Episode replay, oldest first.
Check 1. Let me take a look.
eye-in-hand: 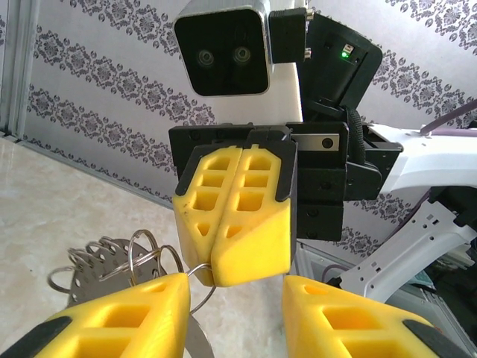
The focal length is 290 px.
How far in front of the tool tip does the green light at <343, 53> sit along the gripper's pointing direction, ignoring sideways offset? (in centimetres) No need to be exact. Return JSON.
{"answer_cm": 15}
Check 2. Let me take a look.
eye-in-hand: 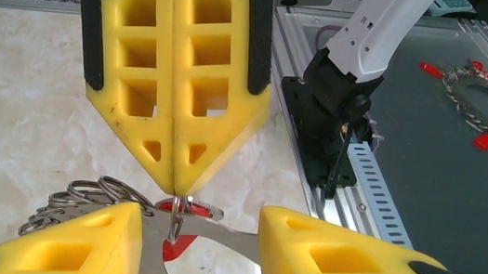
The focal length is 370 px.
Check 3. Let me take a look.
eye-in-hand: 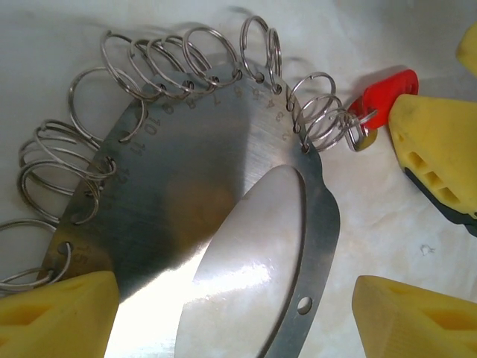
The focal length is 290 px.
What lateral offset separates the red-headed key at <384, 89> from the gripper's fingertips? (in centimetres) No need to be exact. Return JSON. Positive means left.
{"left_cm": -7}
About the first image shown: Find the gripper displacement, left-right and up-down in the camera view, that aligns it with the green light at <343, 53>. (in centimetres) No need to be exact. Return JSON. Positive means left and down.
{"left_cm": -8, "down_cm": -6}
